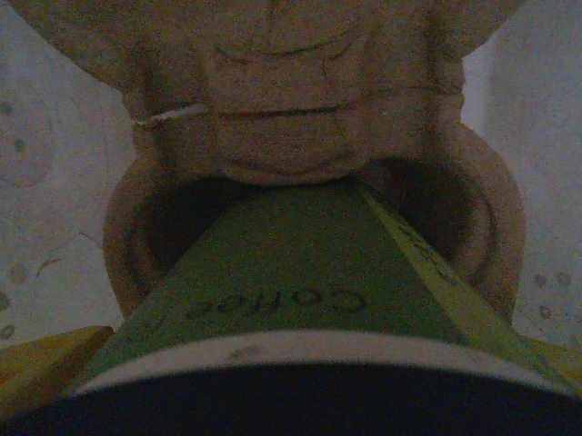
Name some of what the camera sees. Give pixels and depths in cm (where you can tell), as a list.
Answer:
- pulp carrier [309, 91]: 8.3 cm
- coffee cup [272, 272]

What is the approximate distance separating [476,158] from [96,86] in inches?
4.54

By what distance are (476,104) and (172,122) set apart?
9.1 cm

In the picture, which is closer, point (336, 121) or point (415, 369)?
point (415, 369)

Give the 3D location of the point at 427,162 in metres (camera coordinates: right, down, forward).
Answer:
(0.035, -0.014, 0.090)

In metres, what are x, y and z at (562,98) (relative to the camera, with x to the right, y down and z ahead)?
(0.084, -0.037, 0.109)

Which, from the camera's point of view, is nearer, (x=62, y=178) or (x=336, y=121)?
(x=336, y=121)

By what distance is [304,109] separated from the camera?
84 millimetres

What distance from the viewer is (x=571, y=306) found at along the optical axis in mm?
138

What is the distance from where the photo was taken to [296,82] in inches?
3.26

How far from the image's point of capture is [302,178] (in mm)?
90

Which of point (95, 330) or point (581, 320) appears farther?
point (581, 320)

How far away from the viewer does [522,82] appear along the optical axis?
0.107 meters

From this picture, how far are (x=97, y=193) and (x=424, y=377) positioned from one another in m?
0.126

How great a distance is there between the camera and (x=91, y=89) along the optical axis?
115 millimetres

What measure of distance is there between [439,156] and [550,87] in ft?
0.172

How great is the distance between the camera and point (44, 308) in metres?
0.152

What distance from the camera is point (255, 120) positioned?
86 mm
